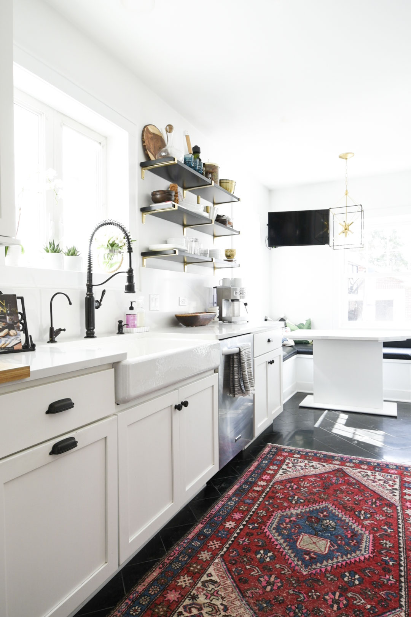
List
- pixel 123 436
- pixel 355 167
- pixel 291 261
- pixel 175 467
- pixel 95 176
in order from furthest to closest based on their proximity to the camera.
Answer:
pixel 291 261 > pixel 355 167 > pixel 95 176 > pixel 175 467 > pixel 123 436

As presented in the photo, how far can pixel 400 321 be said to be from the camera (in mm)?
5234

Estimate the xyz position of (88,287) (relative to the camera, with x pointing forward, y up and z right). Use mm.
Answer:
(2127, 111, -624)

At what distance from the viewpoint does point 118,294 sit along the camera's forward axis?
8.30ft

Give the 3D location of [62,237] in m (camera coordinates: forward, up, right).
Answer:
(2.23, 0.40, -0.80)

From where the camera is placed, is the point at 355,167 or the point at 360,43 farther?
the point at 355,167

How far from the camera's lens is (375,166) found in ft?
16.0

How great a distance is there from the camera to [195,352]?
1956 millimetres

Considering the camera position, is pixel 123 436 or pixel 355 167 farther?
pixel 355 167

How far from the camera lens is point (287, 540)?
1806 millimetres

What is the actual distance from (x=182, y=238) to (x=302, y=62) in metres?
1.43

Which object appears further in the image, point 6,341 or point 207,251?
point 207,251

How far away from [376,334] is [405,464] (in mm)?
1439

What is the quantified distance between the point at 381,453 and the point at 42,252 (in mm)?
2601

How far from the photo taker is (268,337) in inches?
124

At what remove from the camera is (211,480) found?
94.9 inches

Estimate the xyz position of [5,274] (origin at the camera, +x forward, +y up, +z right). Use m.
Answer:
(1.79, 0.15, -0.90)

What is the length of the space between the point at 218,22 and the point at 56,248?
1.58 m

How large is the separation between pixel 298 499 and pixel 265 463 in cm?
50

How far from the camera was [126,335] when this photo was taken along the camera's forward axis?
7.72ft

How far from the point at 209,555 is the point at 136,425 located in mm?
676

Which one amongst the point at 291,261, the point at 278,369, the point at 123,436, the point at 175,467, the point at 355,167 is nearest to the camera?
the point at 123,436

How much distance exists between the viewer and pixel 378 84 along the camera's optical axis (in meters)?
2.97
